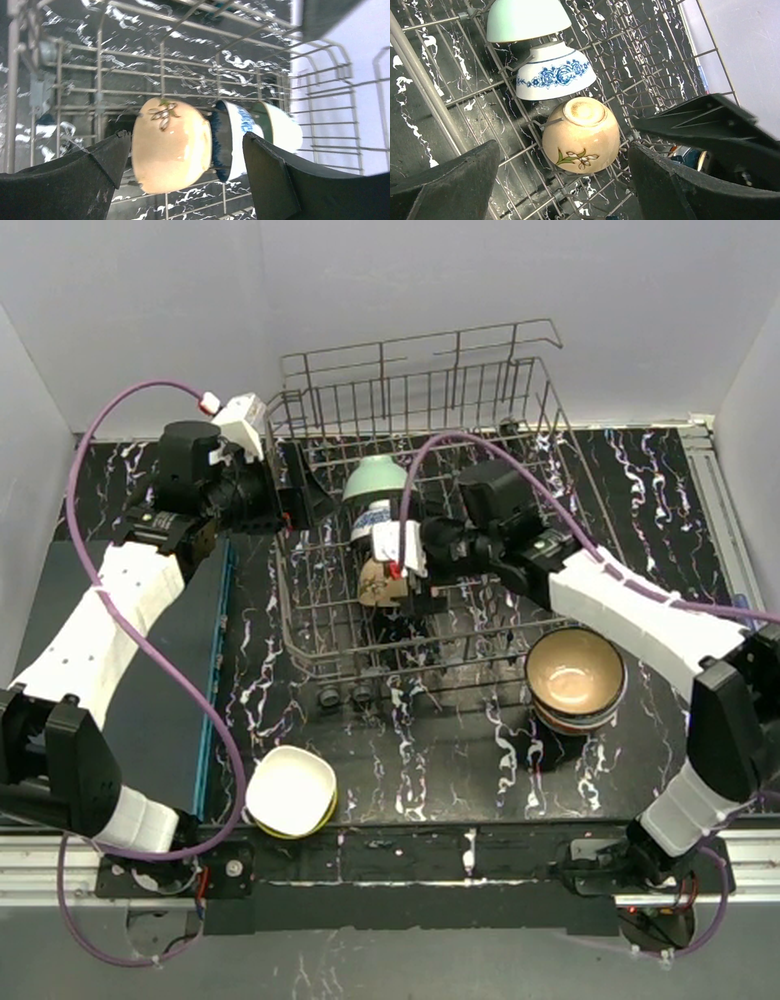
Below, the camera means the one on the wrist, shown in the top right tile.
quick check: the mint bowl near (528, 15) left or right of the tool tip The lateral correction needed for the mint bowl near (528, 15) is to the left.
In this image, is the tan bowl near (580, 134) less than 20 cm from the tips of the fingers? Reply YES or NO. YES.
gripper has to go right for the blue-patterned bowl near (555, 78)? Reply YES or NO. NO.
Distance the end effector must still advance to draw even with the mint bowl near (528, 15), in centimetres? In the pointing direction, the distance still to close between the jaws and the mint bowl near (528, 15) is 18.2 cm.
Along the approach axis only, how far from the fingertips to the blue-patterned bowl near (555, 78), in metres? Along the tool axis, the blue-patterned bowl near (555, 78) sits beyond the tool tip by 0.128 m.
